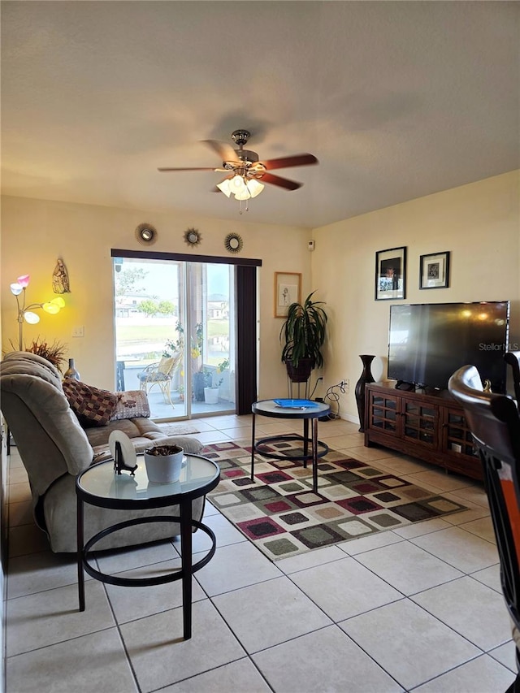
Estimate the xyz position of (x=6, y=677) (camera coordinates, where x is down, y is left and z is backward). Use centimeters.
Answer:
(118, 90, -155)

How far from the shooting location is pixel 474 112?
264 centimetres

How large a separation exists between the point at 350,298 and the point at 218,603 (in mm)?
4145

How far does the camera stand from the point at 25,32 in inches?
75.7

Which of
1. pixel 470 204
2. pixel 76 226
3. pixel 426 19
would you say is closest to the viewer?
pixel 426 19

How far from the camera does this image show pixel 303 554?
239 cm

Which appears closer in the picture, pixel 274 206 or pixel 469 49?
pixel 469 49

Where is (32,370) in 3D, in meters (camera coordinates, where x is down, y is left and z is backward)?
(0.13, 1.19, -2.27)

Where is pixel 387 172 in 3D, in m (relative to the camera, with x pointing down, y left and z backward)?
(-1.49, -1.09, -3.73)

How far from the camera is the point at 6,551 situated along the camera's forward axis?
7.54 ft

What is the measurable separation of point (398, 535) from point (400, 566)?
34 centimetres

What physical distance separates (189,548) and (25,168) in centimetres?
344

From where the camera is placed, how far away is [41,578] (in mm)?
2143

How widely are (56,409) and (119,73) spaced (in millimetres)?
1722

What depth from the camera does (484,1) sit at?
5.71ft

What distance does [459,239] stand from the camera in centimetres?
407

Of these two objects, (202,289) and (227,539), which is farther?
(202,289)

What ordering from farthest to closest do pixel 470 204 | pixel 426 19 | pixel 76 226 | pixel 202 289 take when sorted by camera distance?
pixel 202 289 → pixel 76 226 → pixel 470 204 → pixel 426 19

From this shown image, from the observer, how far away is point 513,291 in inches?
143

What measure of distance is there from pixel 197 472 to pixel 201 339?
393 cm

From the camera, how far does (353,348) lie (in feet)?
18.0

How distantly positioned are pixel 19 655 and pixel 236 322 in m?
4.54
